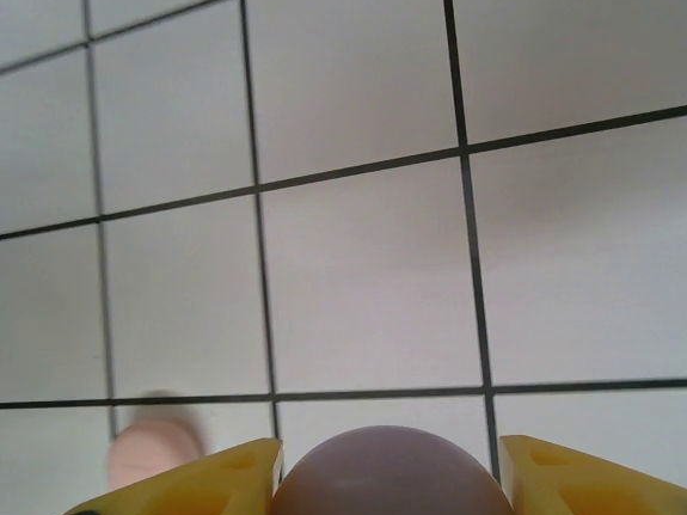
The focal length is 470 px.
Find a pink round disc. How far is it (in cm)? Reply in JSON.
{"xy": [152, 446], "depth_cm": 22.2}
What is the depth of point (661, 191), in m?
0.176
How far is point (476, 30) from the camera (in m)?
0.197
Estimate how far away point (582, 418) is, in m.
0.182
